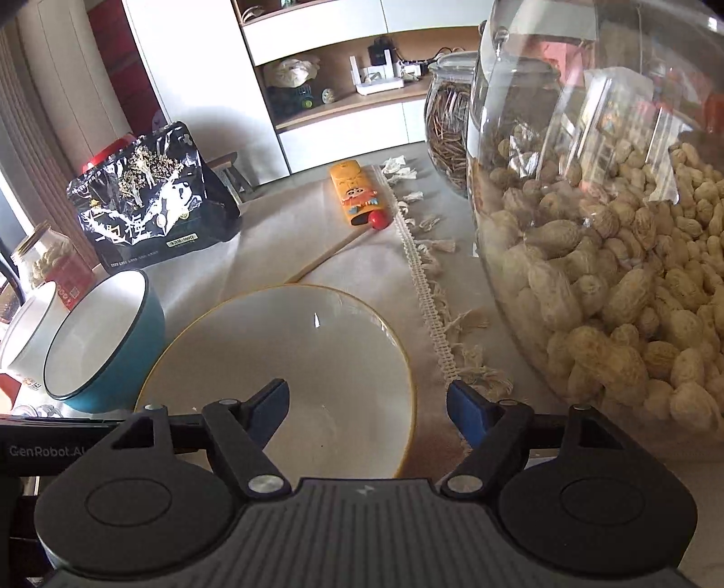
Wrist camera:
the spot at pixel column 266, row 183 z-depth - 1501 mm
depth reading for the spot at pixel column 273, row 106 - 1323 mm
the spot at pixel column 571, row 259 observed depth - 110 mm
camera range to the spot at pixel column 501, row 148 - 140 mm
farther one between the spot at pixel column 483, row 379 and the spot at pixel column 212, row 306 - the spot at pixel column 212, row 306
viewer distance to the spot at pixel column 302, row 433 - 198 mm
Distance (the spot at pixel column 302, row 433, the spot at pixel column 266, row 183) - 1524 mm
